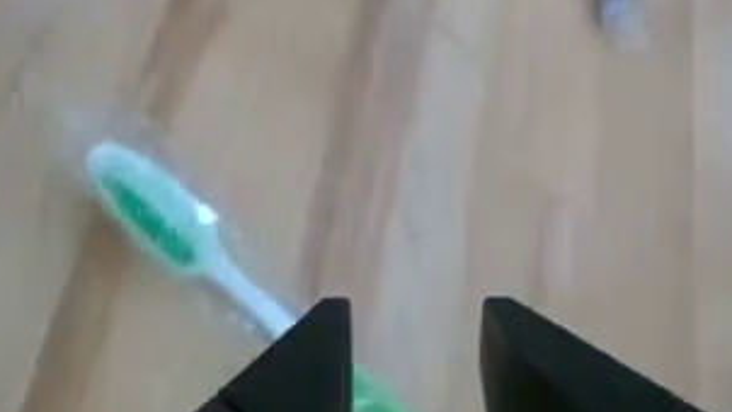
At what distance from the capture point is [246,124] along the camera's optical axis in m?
0.18

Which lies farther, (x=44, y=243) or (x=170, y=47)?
(x=170, y=47)

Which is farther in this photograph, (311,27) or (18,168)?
(311,27)

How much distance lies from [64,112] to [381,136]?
80 millimetres

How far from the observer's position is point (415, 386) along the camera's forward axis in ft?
0.62

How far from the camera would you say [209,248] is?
0.508 feet

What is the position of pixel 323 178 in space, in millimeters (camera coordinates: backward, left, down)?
(-190, 11, -7)

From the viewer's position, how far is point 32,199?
0.15 meters

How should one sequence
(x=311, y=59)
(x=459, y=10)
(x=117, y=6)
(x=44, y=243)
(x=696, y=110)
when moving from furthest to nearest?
(x=696, y=110) → (x=459, y=10) → (x=311, y=59) → (x=117, y=6) → (x=44, y=243)

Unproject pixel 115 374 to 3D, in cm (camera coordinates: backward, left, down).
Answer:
(-15.1, 4.9, 3.3)

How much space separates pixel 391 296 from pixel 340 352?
10.5 cm

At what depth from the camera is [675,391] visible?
9.49 inches

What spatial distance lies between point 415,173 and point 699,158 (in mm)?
129

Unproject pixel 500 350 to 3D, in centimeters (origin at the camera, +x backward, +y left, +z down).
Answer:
(-9.6, -1.6, 1.7)

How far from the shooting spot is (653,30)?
28.8cm

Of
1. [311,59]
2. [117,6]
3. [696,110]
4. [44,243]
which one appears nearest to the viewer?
[44,243]

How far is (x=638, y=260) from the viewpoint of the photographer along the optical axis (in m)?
0.25

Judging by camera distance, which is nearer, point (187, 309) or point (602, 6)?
point (187, 309)

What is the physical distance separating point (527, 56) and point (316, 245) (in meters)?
0.10

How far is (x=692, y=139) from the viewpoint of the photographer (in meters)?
0.28

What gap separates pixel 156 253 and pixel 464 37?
4.71 inches

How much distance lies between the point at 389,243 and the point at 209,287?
49 mm

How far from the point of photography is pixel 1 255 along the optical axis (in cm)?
14.6
